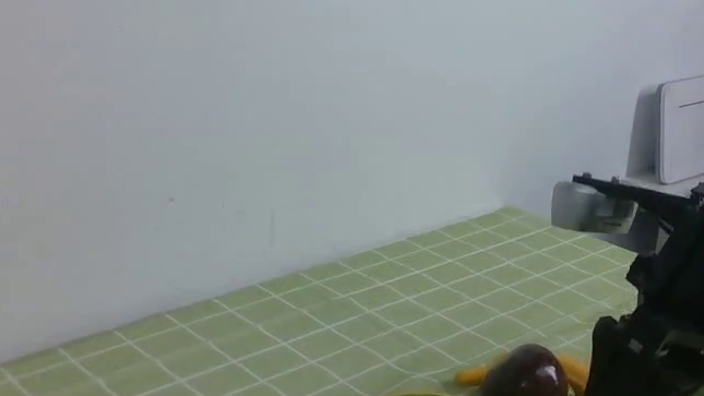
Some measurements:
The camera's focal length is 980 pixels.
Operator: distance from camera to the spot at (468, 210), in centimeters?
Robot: 107.5cm
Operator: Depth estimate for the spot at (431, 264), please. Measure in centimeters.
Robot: 96.6cm
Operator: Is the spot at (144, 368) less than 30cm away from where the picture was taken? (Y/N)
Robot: N
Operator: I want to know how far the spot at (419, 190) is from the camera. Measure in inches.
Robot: 40.1in
